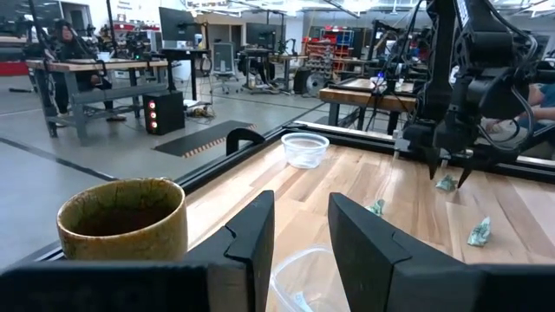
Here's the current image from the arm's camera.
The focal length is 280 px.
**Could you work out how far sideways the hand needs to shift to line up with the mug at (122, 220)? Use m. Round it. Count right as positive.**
-0.17

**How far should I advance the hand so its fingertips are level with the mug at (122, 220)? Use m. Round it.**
0.14

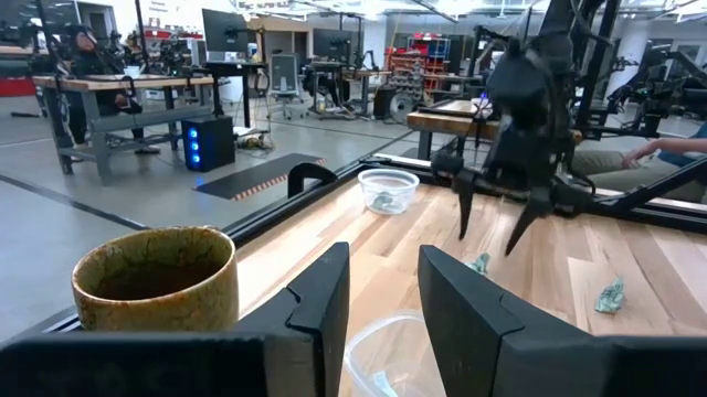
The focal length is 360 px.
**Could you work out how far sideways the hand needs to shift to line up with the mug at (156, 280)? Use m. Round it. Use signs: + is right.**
-0.17

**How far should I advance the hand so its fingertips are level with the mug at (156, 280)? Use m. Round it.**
0.14

